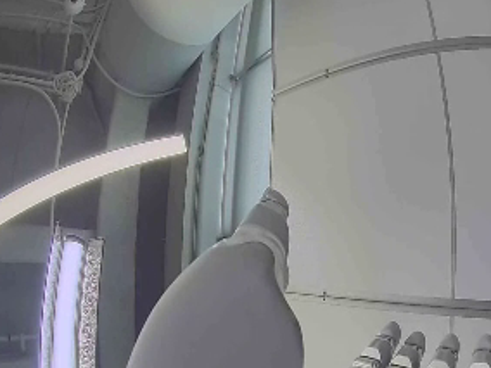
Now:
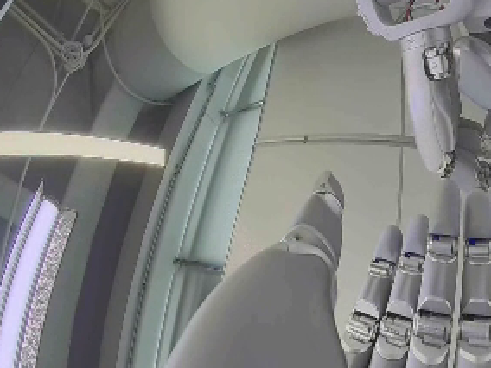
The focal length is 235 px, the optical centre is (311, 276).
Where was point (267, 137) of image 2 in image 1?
[284, 85]
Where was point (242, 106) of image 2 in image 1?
[251, 62]
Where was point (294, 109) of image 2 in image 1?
[308, 46]
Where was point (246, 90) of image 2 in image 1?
[251, 45]
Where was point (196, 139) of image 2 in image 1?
[212, 112]
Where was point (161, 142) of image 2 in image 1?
[179, 129]
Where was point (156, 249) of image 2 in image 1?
[197, 234]
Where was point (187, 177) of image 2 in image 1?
[212, 153]
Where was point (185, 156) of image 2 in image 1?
[205, 134]
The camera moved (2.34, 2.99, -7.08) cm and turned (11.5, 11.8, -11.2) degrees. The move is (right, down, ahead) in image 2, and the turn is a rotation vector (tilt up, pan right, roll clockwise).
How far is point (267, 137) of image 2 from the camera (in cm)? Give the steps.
In image 1: (284, 85)
Lens distortion: too large to triangulate
Estimated depth ≈ 134.1 cm
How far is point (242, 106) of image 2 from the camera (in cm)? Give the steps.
In image 1: (251, 62)
Lens distortion: too large to triangulate
Estimated depth ≈ 190.7 cm
